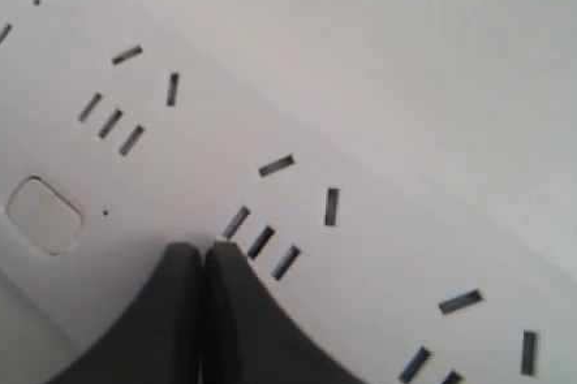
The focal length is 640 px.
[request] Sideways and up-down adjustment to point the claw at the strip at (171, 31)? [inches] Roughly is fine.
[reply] 0 left; 2 up
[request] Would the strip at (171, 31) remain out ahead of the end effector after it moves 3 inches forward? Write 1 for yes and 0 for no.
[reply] 0
